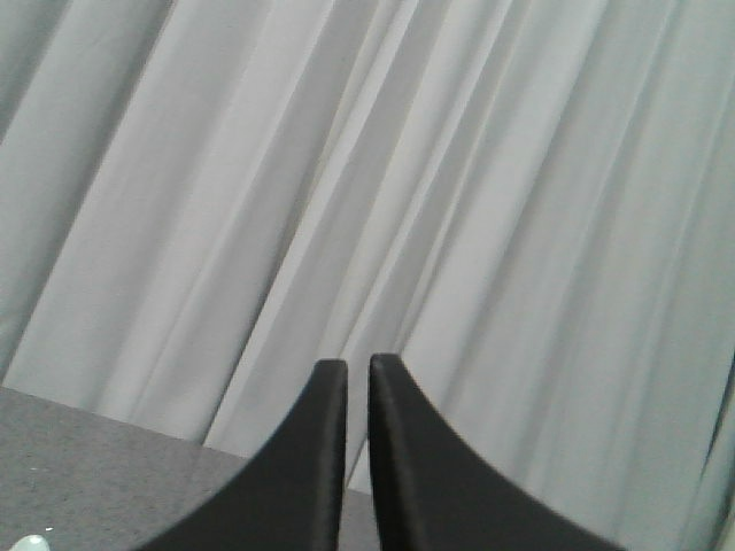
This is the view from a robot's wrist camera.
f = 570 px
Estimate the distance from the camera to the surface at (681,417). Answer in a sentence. The distance between the lens and the surface at (681,417) is 1.016 metres.
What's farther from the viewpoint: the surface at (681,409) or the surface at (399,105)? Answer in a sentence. In terms of distance to the camera, between the surface at (681,409) and the surface at (399,105) the larger belongs to the surface at (681,409).
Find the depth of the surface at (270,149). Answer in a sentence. The depth of the surface at (270,149) is 0.782 metres.
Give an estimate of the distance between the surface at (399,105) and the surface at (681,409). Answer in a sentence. Taking depth into account, the surface at (399,105) and the surface at (681,409) are 0.732 metres apart.
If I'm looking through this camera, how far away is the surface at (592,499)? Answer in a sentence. The distance between the lens and the surface at (592,499) is 0.992 metres.
